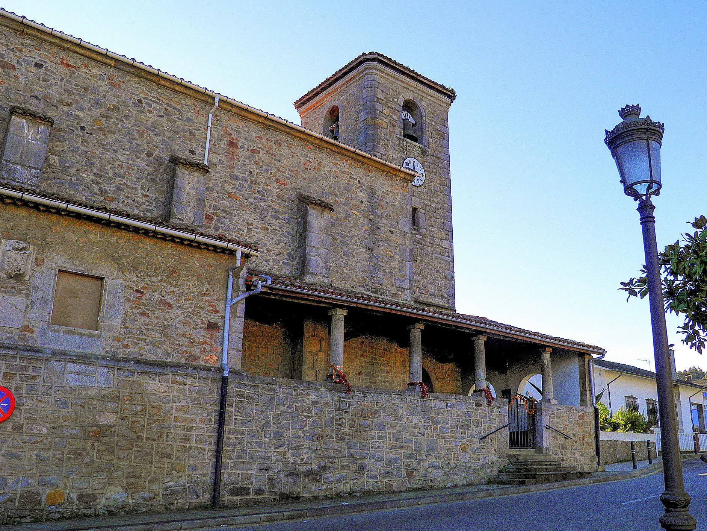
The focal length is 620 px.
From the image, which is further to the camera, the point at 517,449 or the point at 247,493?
the point at 517,449

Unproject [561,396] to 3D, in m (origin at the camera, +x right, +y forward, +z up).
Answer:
(6.13, 18.27, -3.85)

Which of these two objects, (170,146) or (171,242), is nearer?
(171,242)

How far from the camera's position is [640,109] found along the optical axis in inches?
204

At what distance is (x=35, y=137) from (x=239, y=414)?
682cm

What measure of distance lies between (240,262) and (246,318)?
2.98 metres

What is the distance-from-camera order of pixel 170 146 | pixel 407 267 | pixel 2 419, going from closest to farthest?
1. pixel 2 419
2. pixel 170 146
3. pixel 407 267

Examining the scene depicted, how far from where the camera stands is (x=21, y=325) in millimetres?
9266

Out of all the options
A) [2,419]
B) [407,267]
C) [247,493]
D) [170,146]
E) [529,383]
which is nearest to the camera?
[2,419]

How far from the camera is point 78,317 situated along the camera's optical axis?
32.4 feet

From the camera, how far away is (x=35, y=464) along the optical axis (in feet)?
29.2

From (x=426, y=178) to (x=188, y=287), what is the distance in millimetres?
11384

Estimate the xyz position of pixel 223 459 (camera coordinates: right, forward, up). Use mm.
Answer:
(-2223, 10596, -3313)

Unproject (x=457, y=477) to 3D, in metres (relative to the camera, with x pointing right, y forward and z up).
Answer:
(2.35, 13.98, -4.77)

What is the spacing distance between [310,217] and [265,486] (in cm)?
710

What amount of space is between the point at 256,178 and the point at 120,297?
20.2 feet

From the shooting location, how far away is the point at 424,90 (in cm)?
2170

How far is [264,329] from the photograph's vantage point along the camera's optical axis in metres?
14.5

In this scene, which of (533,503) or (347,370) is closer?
(533,503)

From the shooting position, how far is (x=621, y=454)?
785 inches

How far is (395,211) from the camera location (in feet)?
60.2

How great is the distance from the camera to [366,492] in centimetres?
1233

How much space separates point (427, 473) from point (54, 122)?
10.9 meters
